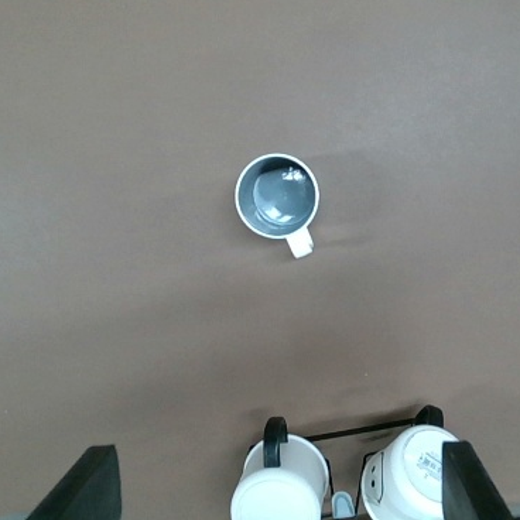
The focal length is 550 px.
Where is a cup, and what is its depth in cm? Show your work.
Location: (277, 191)
Edge pixels: (271, 237), (282, 155)
Size in pixels = sqrt((282 - 271)^2 + (237 - 155)^2) = 83 px
Actual size ≈ 8.9 cm
Distance from the camera = focal length * actual size / size in pixels = 550 * 8.9 / 83 = 59.0 cm
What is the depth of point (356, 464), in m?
0.673
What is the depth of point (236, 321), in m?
0.655
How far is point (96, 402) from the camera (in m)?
0.678
